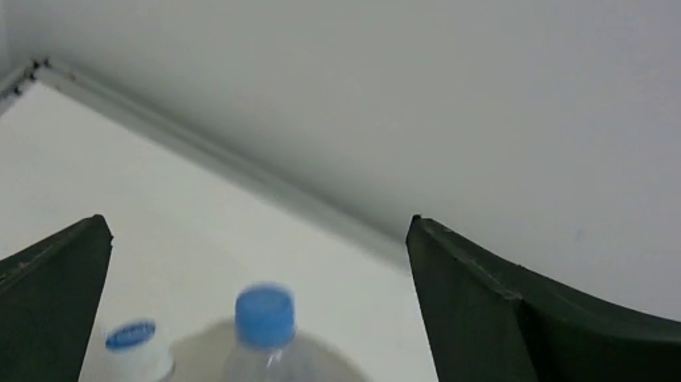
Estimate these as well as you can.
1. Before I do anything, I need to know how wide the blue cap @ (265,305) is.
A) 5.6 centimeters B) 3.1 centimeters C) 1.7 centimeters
B) 3.1 centimeters
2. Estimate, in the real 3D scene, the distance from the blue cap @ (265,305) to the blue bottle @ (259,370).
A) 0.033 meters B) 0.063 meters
B) 0.063 meters
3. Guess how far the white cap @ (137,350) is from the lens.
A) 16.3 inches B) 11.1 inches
B) 11.1 inches
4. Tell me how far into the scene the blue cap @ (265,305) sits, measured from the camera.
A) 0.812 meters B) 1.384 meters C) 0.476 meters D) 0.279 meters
D) 0.279 meters
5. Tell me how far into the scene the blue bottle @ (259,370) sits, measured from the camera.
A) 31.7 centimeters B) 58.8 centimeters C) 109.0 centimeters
A) 31.7 centimeters
